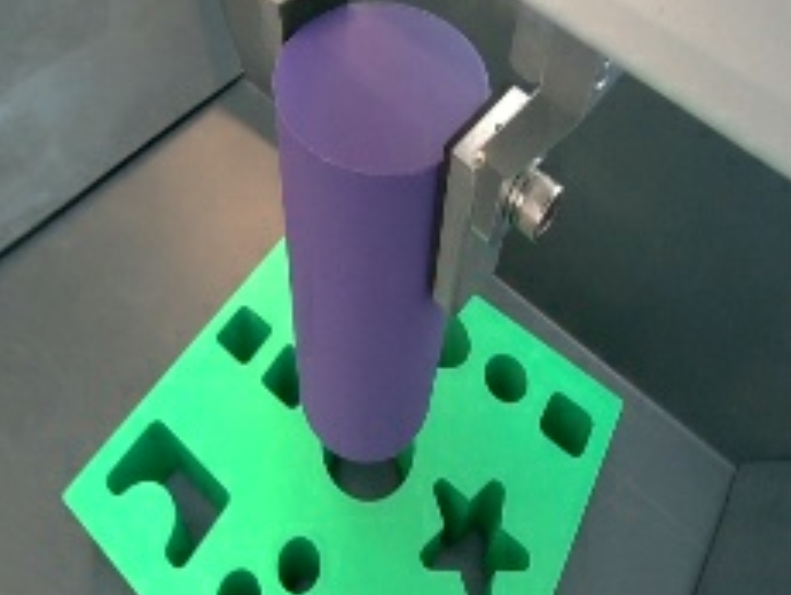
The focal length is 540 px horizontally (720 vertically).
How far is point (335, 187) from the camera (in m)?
0.114
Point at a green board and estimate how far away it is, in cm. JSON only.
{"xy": [283, 586], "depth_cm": 28.8}
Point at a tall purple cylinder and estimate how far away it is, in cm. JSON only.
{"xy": [369, 98], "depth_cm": 12.1}
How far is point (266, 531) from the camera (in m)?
0.279
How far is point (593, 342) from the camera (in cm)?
39.2
